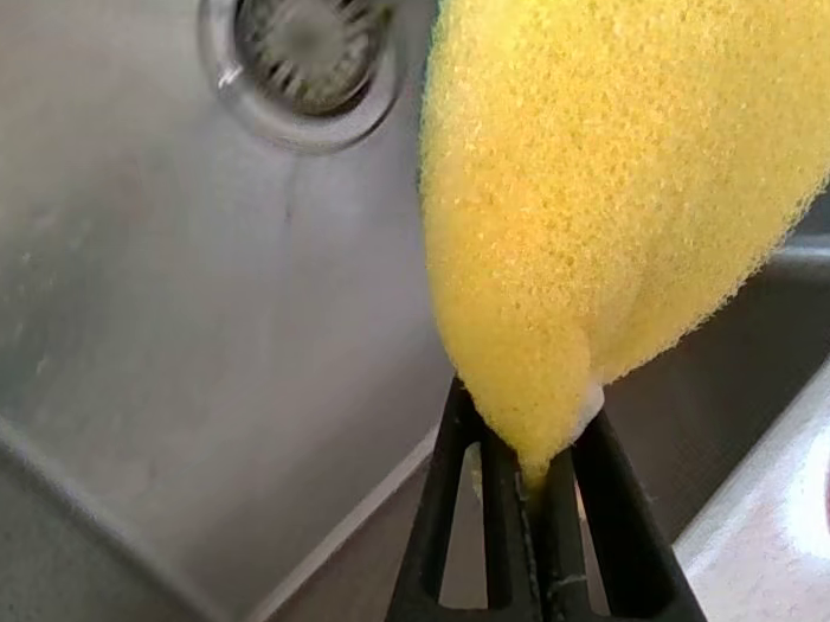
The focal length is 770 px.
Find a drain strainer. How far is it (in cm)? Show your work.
Pixel: (298, 47)
Edge pixels: (208, 68), (399, 68)
Span in the image = 399 − 208 = 191 px
Real span ≈ 11.5 cm
Distance from the camera = focal length × real span ÷ span in the image = 770 × 11.5 ÷ 191 = 46.4 cm
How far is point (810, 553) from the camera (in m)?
0.365
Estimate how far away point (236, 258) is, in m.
0.438
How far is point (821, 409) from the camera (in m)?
0.354
